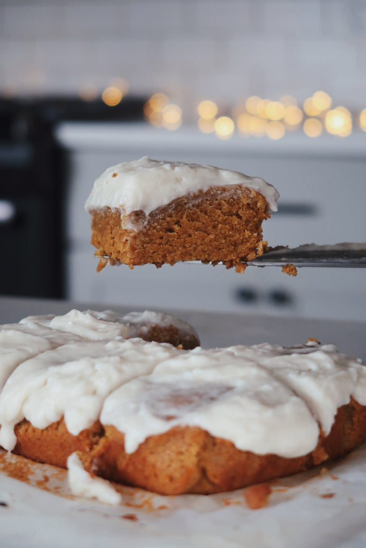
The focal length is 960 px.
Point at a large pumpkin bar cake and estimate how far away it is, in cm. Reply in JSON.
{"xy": [178, 213], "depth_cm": 36.5}
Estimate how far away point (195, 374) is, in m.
0.318
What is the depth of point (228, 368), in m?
0.319
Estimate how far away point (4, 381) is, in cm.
32.7
